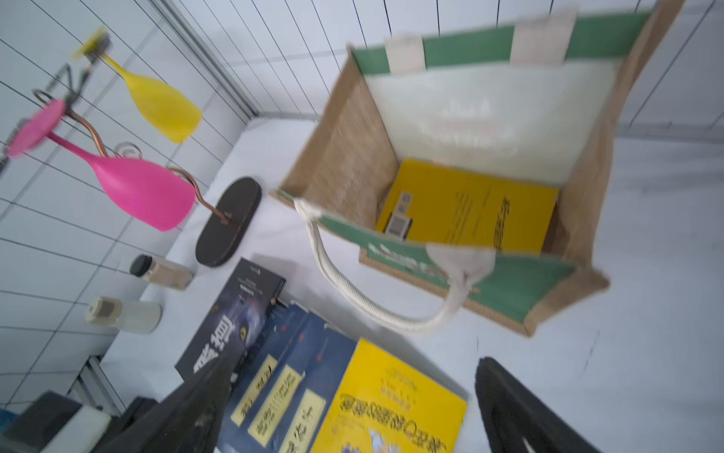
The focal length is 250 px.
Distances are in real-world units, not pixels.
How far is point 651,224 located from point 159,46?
95.7 centimetres

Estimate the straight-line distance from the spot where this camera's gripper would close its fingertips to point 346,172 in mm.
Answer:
249

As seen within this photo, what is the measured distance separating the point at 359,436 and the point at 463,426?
0.122m

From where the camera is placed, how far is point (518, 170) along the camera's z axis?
12.68 inches

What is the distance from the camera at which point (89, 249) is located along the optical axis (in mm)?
564

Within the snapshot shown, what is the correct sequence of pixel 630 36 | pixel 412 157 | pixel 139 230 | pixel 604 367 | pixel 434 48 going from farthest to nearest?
pixel 139 230 > pixel 412 157 > pixel 604 367 > pixel 434 48 > pixel 630 36

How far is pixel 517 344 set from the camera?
309 millimetres

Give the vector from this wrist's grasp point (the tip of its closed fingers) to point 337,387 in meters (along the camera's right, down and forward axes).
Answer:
(-0.020, 0.149, 0.240)

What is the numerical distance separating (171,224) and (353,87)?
0.330 meters

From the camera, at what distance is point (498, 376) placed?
8.4cm

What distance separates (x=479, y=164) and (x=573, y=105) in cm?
12.5

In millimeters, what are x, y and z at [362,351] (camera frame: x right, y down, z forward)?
(13, 148, 323)

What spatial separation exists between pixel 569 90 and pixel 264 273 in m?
0.456

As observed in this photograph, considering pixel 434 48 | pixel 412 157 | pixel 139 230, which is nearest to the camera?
pixel 434 48

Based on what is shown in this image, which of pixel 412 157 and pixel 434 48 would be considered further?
pixel 412 157

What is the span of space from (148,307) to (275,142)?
0.468 m

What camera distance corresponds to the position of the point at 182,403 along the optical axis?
0.067 metres

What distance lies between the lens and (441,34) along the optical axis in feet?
0.761

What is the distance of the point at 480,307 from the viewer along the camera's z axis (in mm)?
333

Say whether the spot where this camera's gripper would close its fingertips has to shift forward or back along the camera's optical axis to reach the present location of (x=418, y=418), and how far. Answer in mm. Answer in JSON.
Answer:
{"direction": "forward", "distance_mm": 200}

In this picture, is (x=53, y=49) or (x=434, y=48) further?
(x=53, y=49)

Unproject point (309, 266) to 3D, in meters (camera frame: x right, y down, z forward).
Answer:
(-0.079, 0.069, 0.473)

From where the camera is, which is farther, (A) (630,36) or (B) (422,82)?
(B) (422,82)

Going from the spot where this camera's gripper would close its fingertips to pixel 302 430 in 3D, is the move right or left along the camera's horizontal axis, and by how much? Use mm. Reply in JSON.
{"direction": "left", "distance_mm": 64}

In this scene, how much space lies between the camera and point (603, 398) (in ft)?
0.869

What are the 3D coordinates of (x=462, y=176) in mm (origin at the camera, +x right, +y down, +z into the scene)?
(161, -67, 369)

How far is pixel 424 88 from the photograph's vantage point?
11.20 inches
